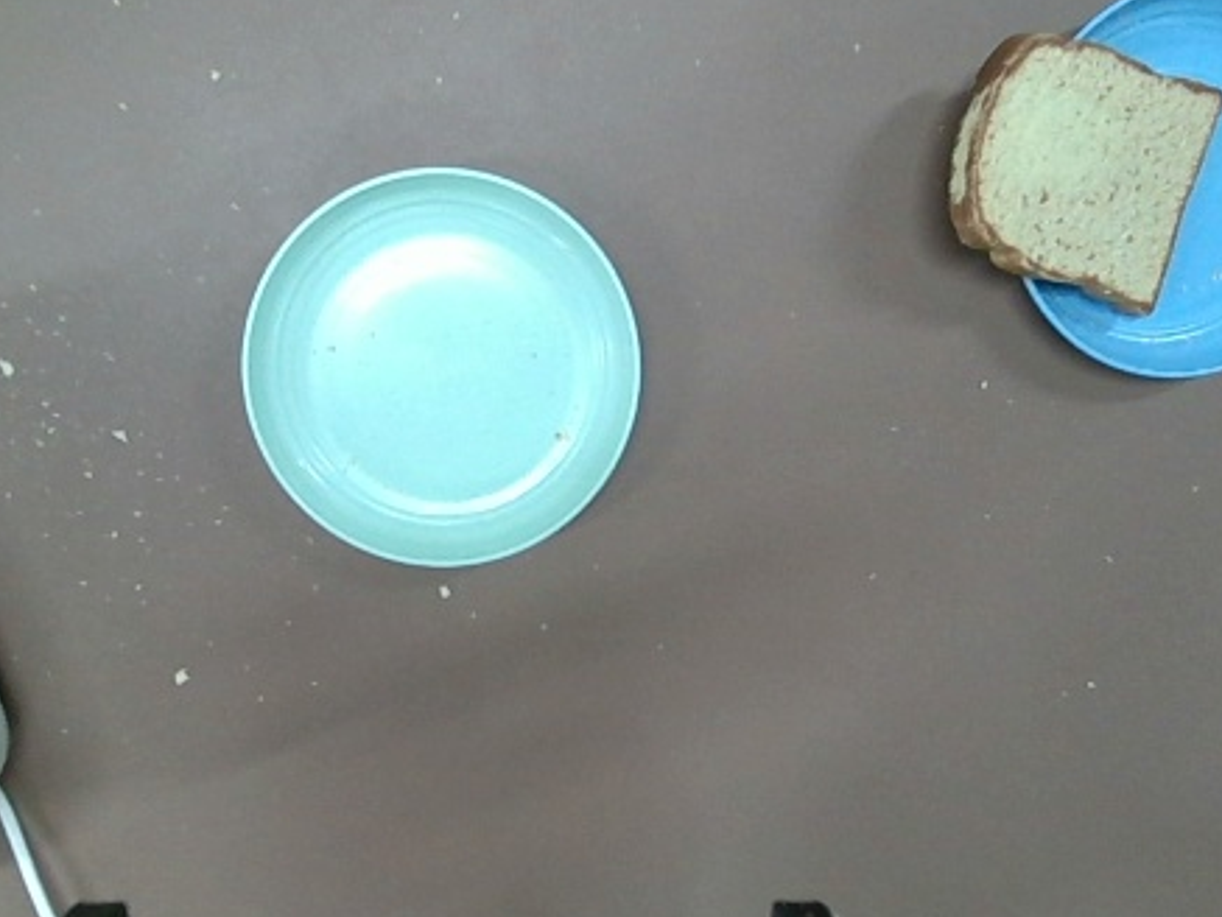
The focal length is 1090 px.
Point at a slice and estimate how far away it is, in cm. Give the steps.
Position in the image: (1083, 146)
Edges: (1037, 275), (1114, 52)
Size in pixels = sqrt((1114 - 1037)^2 + (275 - 52)^2) = 236 px
Physical size: about 10.7 cm
Distance from the camera = focal length * physical size / size in pixels = 1090 * 10.7 / 236 = 49.4 cm
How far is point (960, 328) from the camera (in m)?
0.574
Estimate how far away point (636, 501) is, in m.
0.584
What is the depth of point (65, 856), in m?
0.607
